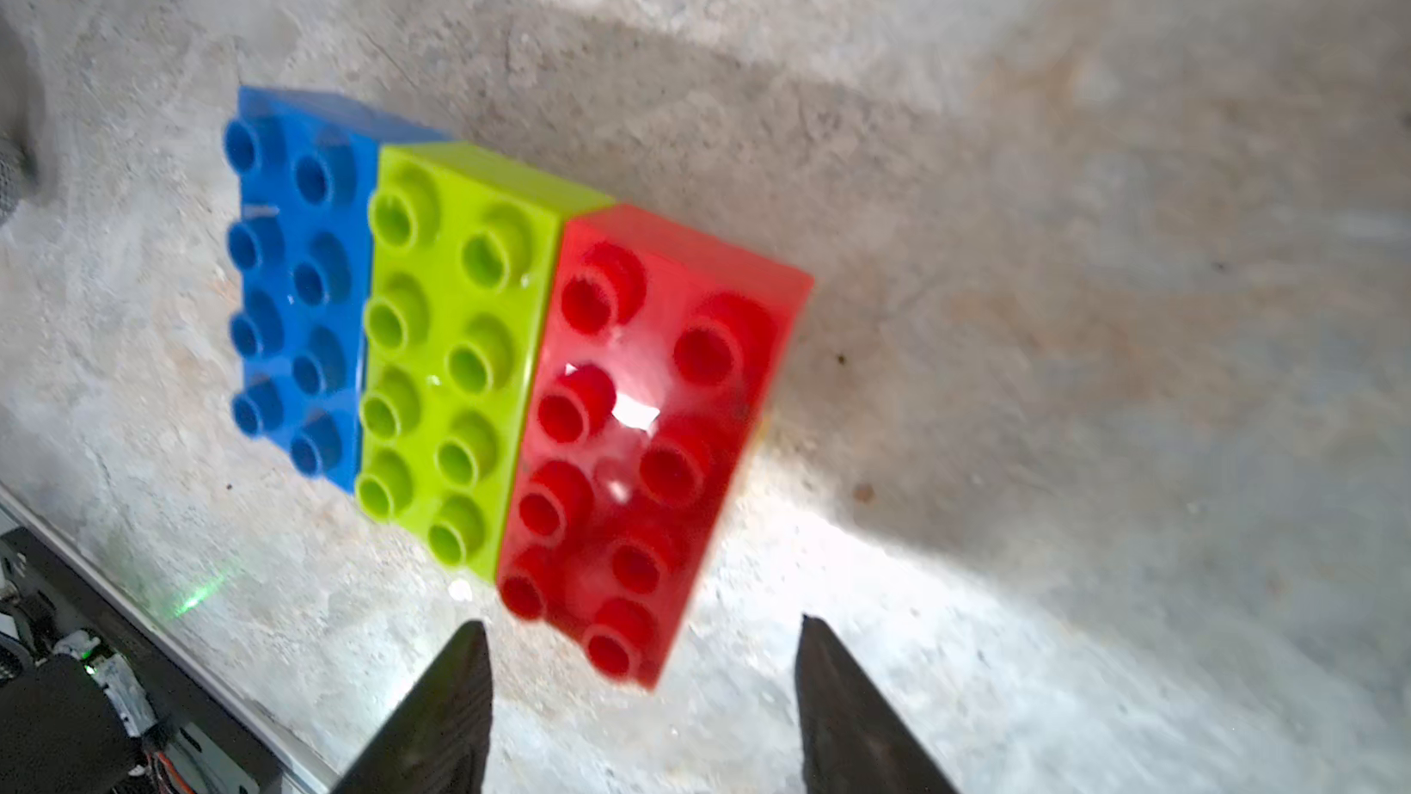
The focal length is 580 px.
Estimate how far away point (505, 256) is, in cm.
7.8
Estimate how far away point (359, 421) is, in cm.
9.7
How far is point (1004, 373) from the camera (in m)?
0.09
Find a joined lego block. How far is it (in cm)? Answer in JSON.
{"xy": [674, 310], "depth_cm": 7.4}
